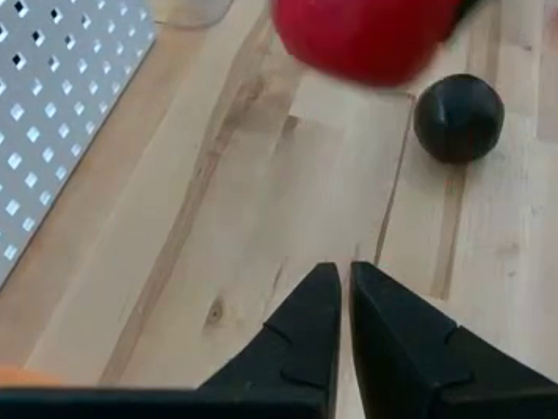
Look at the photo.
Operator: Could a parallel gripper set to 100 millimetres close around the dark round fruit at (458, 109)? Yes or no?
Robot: Yes.
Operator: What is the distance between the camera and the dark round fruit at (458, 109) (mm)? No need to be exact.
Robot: 311 millimetres.
